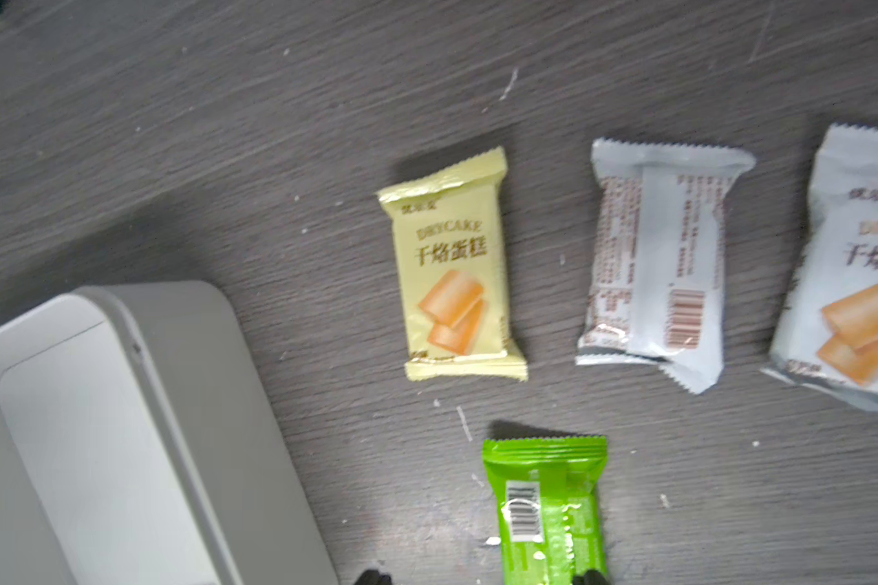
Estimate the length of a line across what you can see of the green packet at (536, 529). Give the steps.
True size ≈ 4.4 cm
Edge pixels: (500, 531), (601, 528)
Size in pixels = √((601 - 500)² + (531 - 528)²) = 101 px
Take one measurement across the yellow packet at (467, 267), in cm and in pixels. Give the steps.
True size ≈ 4.5 cm
Edge pixels: (399, 275), (504, 264)
Size in pixels = √((504 - 399)² + (275 - 264)²) = 106 px
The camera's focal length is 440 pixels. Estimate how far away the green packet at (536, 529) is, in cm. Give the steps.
Depth = focal length · true size / size in pixels = 440 · 4.4 / 101 = 19.2 cm
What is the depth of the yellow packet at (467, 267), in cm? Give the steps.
Depth = focal length · true size / size in pixels = 440 · 4.5 / 106 = 18.7 cm
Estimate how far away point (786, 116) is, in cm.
15.8
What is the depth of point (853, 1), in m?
0.15
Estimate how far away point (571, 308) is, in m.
0.19
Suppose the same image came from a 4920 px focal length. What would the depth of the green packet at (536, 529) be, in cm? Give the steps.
Depth = focal length · true size / size in pixels = 4920 · 4.4 / 101 = 214.3 cm
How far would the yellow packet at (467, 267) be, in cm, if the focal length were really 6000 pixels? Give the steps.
Depth = focal length · true size / size in pixels = 6000 · 4.5 / 106 = 254.7 cm
